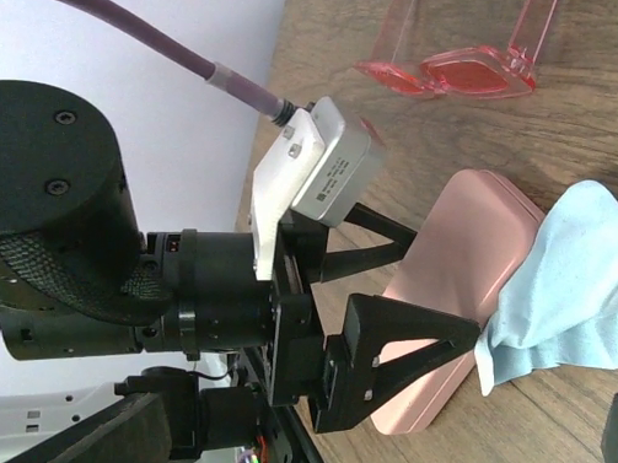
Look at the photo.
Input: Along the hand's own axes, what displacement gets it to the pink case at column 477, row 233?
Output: 1.9 in to the right, 1.0 in down, 6.1 in forward.
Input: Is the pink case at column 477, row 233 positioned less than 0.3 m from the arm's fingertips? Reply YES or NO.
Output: YES.
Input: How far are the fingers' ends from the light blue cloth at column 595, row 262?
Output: Approximately 5.3 in.
